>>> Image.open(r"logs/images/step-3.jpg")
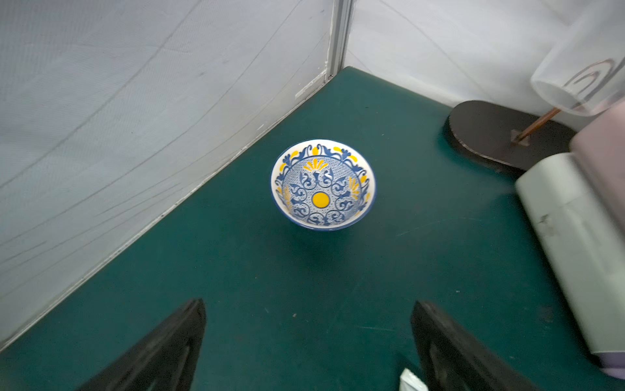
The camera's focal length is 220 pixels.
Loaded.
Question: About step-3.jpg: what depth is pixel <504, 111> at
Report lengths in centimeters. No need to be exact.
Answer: approx. 39 centimetres

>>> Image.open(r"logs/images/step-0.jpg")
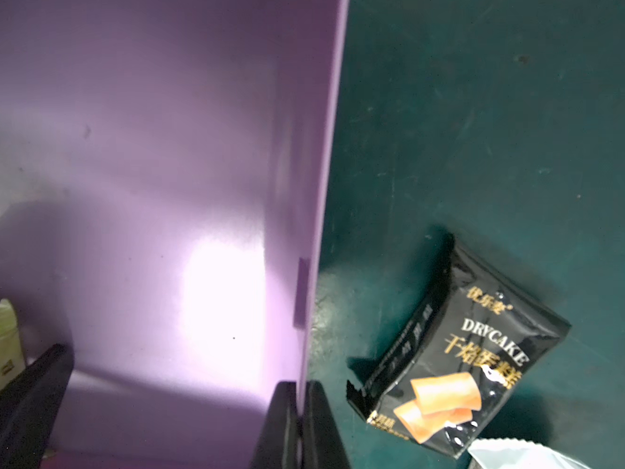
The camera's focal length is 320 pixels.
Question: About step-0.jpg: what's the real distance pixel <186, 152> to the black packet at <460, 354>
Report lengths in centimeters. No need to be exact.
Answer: approx. 12 centimetres

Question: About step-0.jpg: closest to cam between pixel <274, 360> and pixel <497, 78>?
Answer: pixel <497, 78>

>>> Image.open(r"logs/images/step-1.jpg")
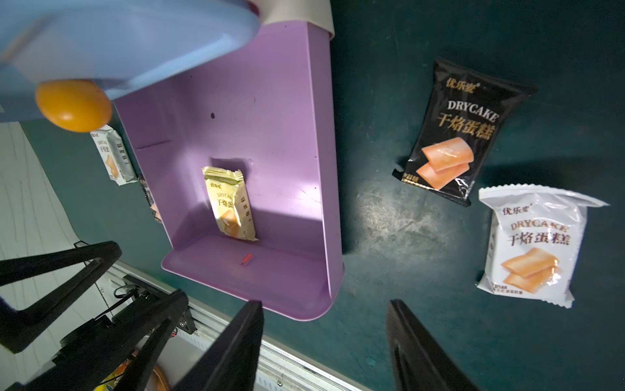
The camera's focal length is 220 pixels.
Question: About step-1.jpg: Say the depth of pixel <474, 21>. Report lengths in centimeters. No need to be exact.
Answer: approx. 12 centimetres

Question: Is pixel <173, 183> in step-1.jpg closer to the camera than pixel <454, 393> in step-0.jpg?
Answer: no

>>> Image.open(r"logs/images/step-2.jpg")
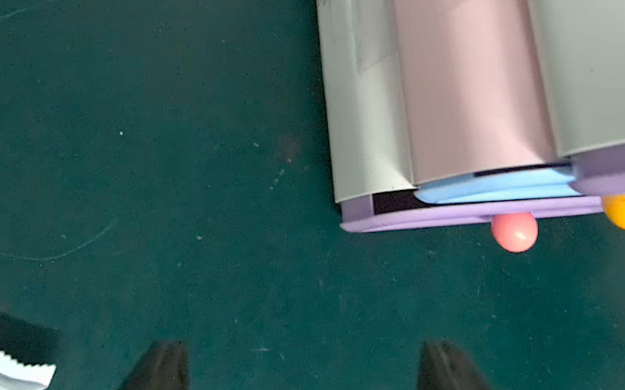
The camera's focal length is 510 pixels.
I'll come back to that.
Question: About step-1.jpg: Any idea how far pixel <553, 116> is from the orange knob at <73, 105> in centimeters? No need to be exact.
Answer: approx. 25 centimetres

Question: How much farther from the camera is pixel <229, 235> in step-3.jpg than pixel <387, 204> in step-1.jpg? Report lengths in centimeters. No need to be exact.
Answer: 9 centimetres

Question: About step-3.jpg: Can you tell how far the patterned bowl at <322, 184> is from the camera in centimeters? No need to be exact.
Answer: approx. 30 centimetres

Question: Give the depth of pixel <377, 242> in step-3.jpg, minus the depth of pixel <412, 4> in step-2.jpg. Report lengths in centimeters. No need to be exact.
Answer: 7 centimetres

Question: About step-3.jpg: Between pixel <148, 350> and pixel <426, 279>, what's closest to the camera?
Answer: pixel <148, 350>

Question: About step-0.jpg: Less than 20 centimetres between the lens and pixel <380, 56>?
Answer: yes

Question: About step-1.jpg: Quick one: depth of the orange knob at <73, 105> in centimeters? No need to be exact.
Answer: approx. 10 centimetres

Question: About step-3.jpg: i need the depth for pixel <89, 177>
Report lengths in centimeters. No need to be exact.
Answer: approx. 21 centimetres

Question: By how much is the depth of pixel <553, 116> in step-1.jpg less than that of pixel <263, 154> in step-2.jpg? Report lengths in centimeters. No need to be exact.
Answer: 16 centimetres

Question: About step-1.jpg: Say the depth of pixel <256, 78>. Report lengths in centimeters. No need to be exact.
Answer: approx. 19 centimetres

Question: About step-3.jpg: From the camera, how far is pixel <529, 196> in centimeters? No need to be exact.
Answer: approx. 29 centimetres

